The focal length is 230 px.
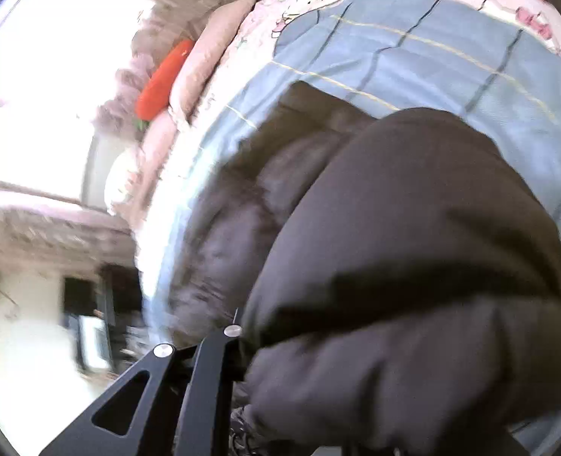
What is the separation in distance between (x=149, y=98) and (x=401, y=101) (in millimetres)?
1145

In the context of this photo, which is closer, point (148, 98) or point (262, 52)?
point (262, 52)

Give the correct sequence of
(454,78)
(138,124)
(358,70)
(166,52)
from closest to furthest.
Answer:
(454,78), (358,70), (166,52), (138,124)

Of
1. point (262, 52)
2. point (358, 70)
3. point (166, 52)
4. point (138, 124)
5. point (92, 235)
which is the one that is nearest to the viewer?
point (358, 70)

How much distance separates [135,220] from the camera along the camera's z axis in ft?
3.46

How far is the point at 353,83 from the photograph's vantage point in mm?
283

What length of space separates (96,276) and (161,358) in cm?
210.8

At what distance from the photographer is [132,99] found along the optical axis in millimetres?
923

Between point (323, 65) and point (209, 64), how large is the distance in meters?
0.61

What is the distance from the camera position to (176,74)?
85.4 centimetres

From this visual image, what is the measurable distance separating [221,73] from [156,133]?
0.45m

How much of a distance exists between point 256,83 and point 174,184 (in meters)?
0.47

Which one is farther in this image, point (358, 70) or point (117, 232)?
point (117, 232)

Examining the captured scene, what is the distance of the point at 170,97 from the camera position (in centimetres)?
84.3

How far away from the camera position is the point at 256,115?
0.46 metres

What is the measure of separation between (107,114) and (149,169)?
480 mm

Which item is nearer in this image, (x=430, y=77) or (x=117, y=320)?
(x=430, y=77)

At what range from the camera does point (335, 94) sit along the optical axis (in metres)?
0.30

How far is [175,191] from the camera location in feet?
2.44

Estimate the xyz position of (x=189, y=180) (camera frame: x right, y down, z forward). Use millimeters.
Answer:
(-275, -143, 657)

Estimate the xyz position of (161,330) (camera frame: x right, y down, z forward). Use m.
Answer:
(-0.407, 0.350, 0.664)

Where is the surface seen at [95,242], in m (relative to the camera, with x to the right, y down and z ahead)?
(-1.284, 0.103, 1.240)

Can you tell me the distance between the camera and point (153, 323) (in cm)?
73.5
